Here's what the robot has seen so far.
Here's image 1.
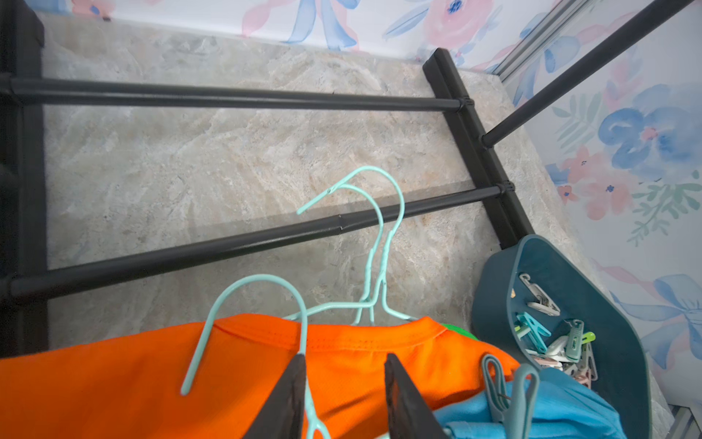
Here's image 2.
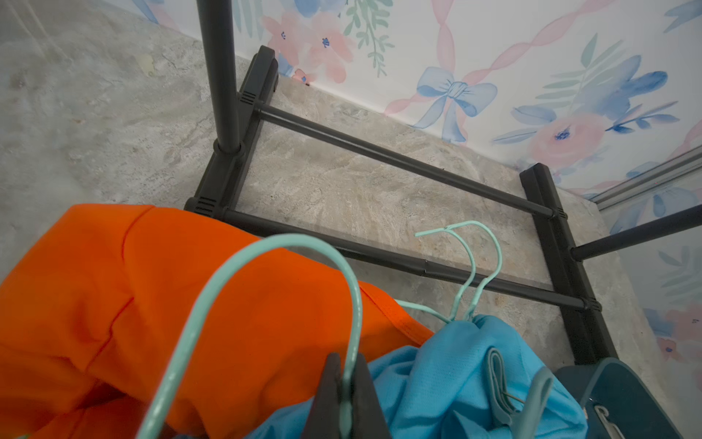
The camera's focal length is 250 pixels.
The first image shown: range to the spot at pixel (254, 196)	27.3 cm.
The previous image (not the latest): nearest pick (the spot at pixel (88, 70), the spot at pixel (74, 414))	The spot at pixel (74, 414).
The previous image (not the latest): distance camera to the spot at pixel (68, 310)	18.9 cm.
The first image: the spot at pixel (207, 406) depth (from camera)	11.7 cm.
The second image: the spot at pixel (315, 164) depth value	35.6 cm.
